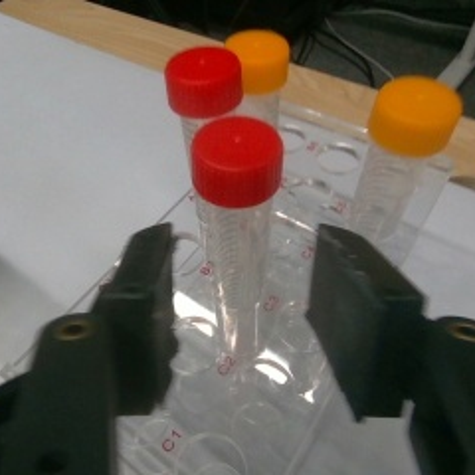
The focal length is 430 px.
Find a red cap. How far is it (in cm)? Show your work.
Position in the image: (238, 143)
Edges: (192, 162), (282, 162)
Apparent size = 282 - 192 = 90 px
True size ≈ 1.9 cm
Distance from the camera = focal length × true size / apparent size = 430 × 1.9 / 90 = 9.1 cm
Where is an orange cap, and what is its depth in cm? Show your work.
Position in the image: (416, 113)
Edges: (396, 153), (431, 78)
Apparent size = √((431 - 396)² + (153 - 78)²) = 83 px
True size ≈ 2.2 cm
Distance from the camera = focal length × true size / apparent size = 430 × 2.2 / 83 = 11.4 cm
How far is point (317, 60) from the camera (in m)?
1.51
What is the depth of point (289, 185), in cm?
16.7
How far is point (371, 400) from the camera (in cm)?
7.5
